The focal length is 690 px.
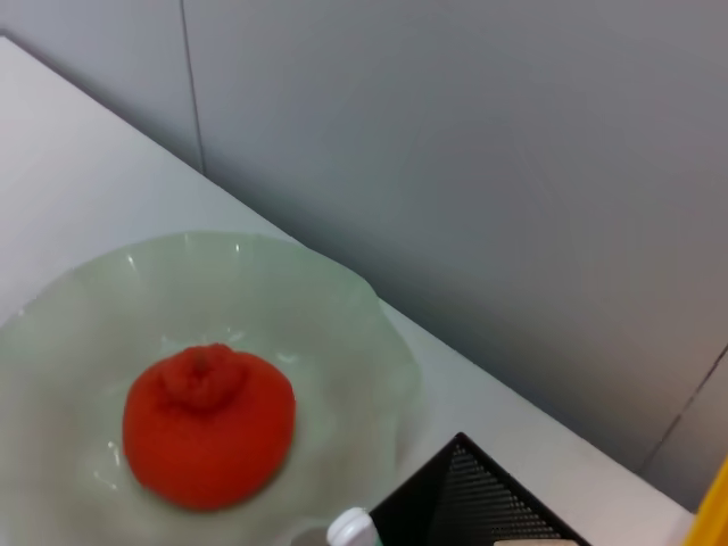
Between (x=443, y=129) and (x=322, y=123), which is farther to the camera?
(x=322, y=123)

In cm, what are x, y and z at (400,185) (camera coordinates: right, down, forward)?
(1.8, -5.5, 42.9)

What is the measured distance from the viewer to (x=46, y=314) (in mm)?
373

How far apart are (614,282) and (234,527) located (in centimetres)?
23.2

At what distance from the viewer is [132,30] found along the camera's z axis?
0.528 metres

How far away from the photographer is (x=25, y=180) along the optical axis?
1.723 ft

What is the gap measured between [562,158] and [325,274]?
0.493 ft

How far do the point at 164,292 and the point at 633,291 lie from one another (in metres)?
0.264

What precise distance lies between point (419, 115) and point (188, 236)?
15.3cm

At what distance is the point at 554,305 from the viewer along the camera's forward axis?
0.401 metres

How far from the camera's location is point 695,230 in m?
0.318

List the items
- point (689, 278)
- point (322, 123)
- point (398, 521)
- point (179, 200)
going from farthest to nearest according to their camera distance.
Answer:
point (179, 200) > point (322, 123) > point (689, 278) > point (398, 521)

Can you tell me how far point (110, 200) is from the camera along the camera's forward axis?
20.28 inches

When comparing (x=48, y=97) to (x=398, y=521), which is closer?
(x=398, y=521)

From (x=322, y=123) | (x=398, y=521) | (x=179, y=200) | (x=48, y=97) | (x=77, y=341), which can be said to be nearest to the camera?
(x=398, y=521)

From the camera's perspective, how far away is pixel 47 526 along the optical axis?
0.323m

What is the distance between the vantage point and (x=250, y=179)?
53.8 cm

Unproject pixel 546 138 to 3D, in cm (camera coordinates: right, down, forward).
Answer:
(8.6, -6.7, 34.2)

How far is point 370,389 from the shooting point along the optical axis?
381 mm

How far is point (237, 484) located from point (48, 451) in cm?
9.7

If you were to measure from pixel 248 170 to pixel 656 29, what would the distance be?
32.8 centimetres

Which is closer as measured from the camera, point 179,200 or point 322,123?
point 322,123

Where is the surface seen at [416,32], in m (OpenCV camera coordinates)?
(0.023, -0.124, 0.355)
